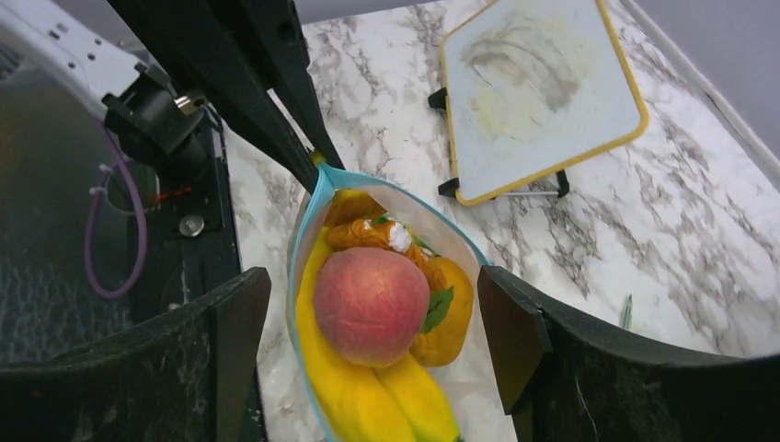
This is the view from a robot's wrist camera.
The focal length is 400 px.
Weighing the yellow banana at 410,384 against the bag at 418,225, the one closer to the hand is the bag.
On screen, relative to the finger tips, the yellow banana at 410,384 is lower.
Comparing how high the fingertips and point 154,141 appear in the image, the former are lower.
